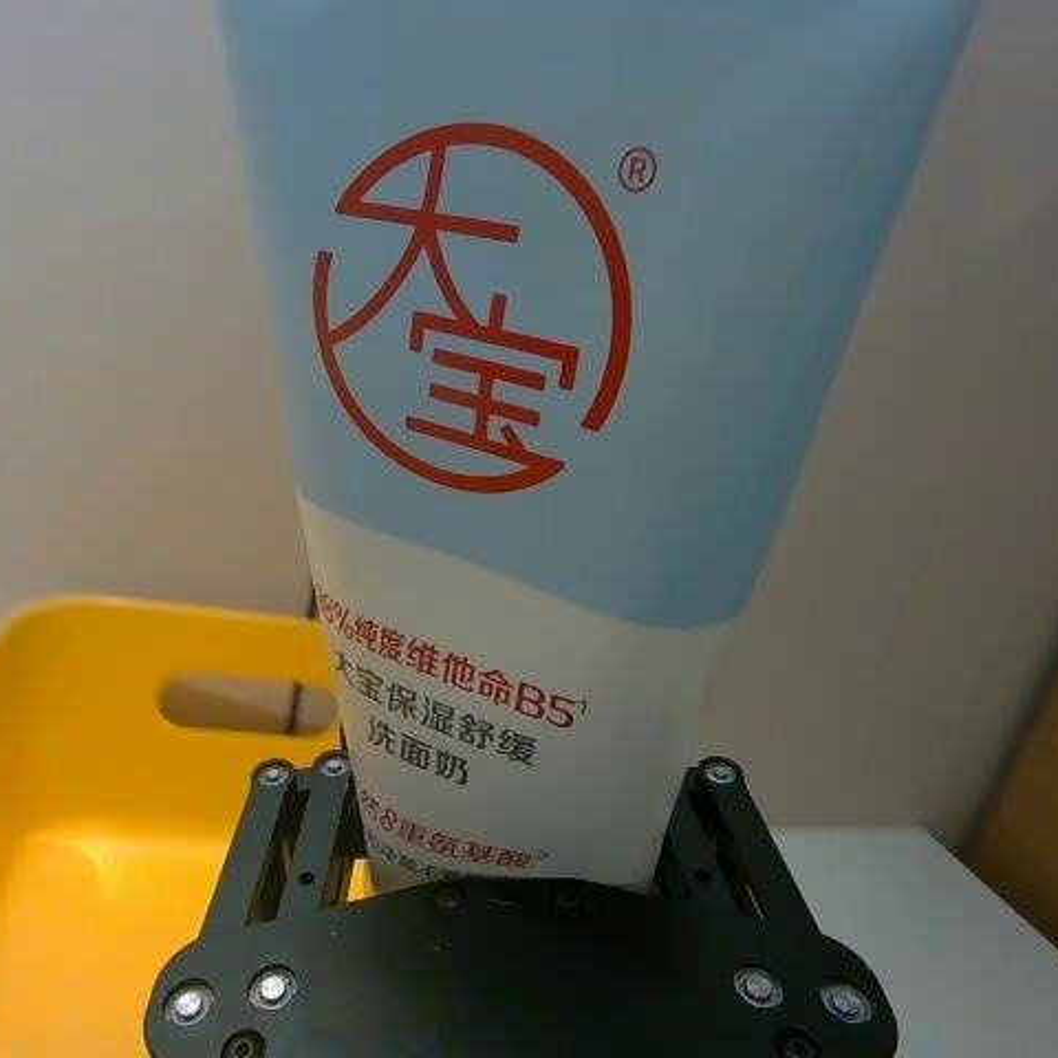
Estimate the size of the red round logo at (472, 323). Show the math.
Real span ≈ 3.4 cm
Edge pixels: (472, 124), (472, 490)
Span in the image = 490 − 124 = 366 px
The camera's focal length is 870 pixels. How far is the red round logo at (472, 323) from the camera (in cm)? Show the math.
Distance from the camera = focal length × real span / span in the image = 870 × 3.4 / 366 = 8.1 cm
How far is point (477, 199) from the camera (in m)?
0.073
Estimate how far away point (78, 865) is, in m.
0.379
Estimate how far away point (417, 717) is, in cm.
11.1
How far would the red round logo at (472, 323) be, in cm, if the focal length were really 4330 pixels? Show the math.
Distance from the camera = focal length × real span / span in the image = 4330 × 3.4 / 366 = 40.2 cm
